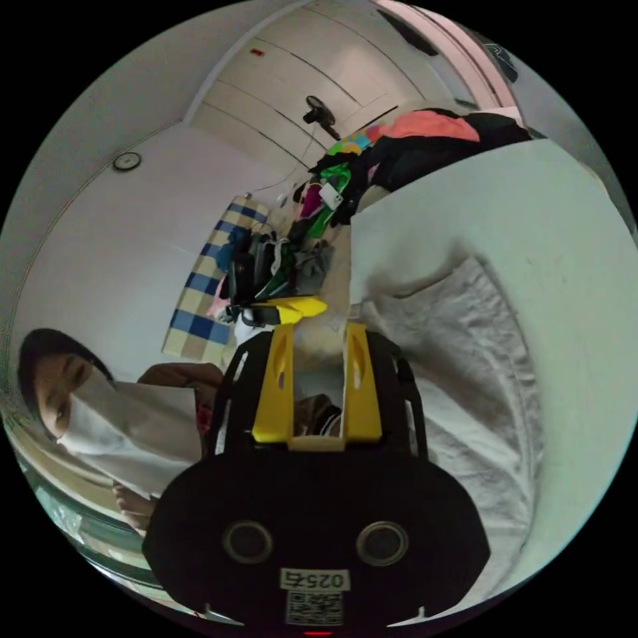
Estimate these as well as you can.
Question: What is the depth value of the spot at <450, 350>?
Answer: Roughly 18 cm.

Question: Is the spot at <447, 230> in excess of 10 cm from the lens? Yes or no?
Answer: yes

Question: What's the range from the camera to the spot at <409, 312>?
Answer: I'd estimate 24 cm.

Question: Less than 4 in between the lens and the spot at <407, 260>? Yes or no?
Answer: no

